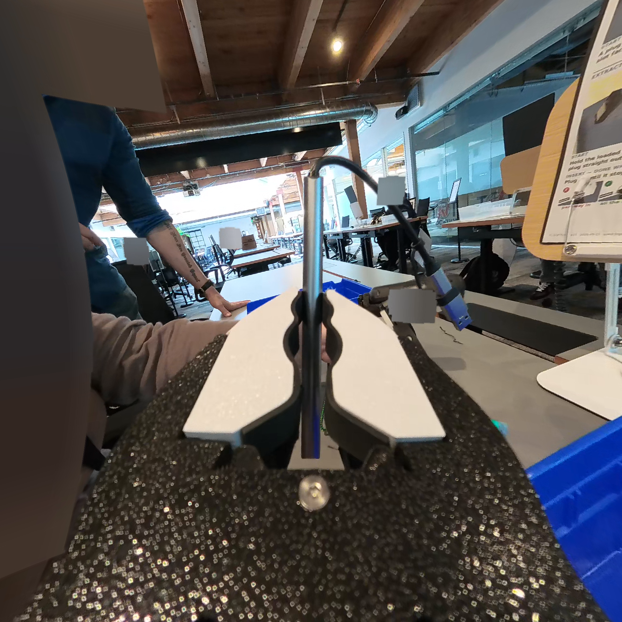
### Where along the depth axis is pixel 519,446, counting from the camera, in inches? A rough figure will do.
It's about 11 in away.

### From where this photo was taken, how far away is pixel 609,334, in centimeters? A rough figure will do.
Looks like 36 cm.

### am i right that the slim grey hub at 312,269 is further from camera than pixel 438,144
no

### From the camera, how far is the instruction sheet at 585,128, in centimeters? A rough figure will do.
The instruction sheet at 585,128 sits about 33 cm away.

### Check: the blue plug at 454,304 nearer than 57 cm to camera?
yes

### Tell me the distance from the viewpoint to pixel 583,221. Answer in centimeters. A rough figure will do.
Pixel 583,221 sits about 33 cm away.

